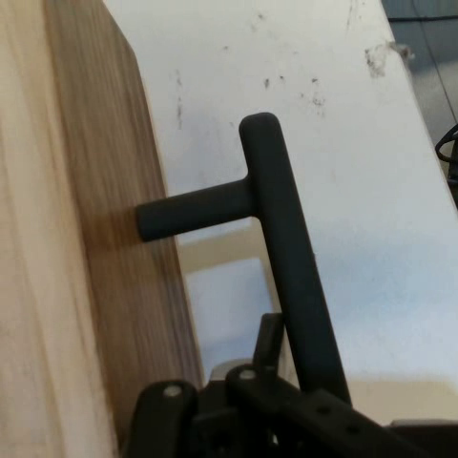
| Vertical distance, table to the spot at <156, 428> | 0.14 metres. |
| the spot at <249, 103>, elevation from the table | 0.00 metres. |
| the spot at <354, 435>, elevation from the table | 0.15 metres. |
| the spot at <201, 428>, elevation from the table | 0.13 metres. |
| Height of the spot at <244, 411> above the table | 0.12 metres. |
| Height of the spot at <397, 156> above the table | 0.00 metres. |
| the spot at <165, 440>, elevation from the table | 0.15 metres. |
